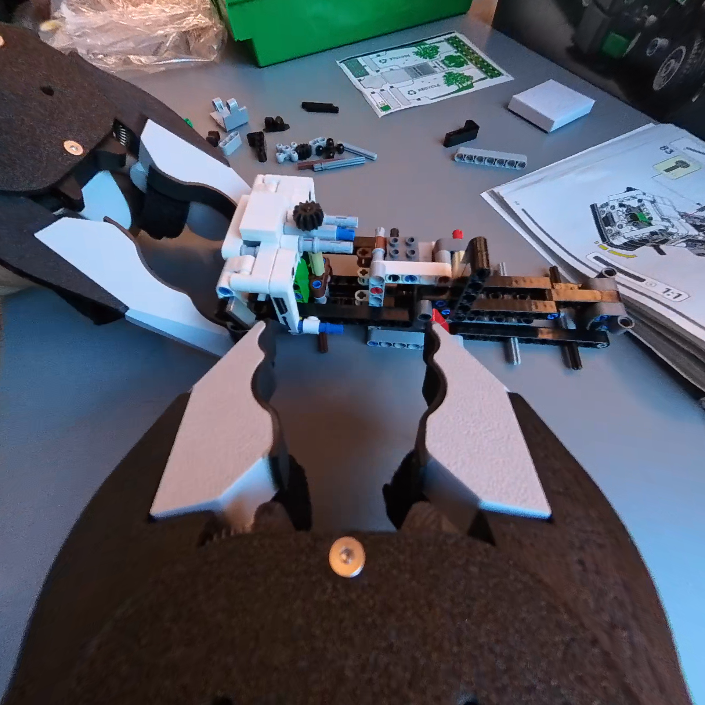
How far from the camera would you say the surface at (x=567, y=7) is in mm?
273
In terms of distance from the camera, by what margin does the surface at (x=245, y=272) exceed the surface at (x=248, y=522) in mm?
56
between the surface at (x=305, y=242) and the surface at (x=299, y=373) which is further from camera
surface at (x=299, y=373)
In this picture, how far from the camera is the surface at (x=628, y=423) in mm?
153
